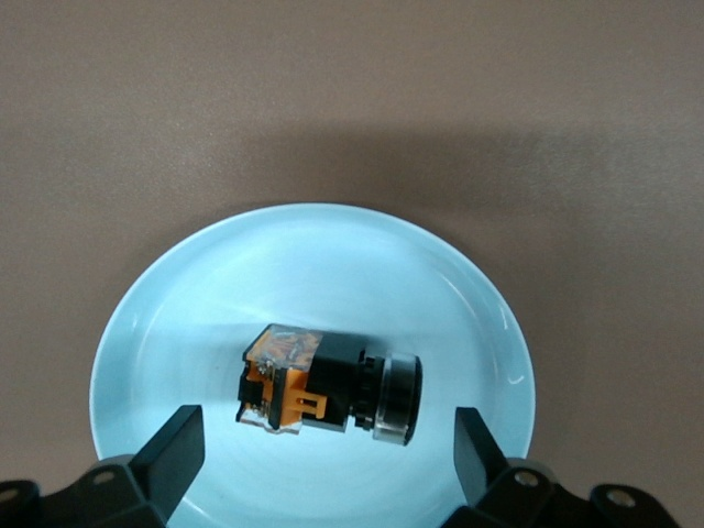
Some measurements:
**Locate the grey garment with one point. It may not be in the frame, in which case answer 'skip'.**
skip

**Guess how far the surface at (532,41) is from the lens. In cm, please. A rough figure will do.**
16 centimeters

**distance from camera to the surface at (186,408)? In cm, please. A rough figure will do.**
14 centimeters

